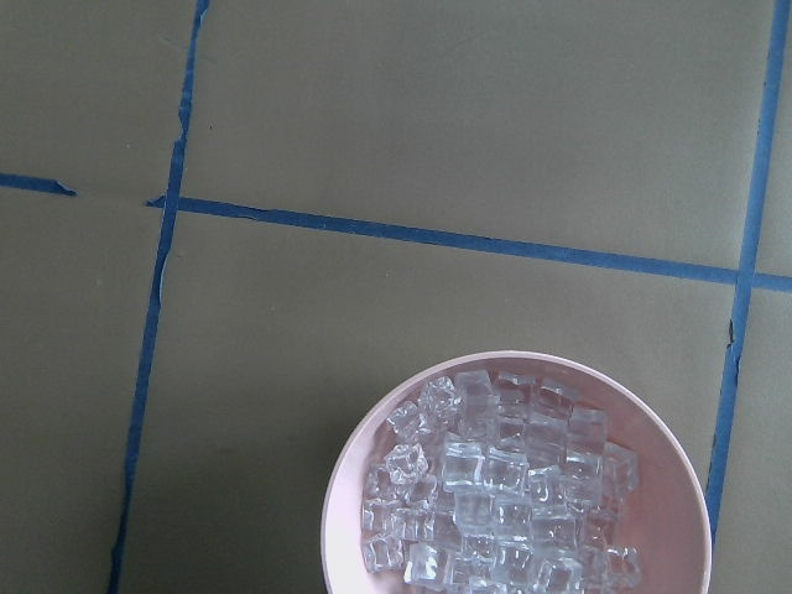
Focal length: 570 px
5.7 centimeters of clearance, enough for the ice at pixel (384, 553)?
Yes.
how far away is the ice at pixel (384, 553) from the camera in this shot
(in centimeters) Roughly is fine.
~35 centimeters.
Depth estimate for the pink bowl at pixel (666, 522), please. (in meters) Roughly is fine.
~0.32 meters.
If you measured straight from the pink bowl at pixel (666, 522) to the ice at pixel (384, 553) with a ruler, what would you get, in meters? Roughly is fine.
~0.16 meters.
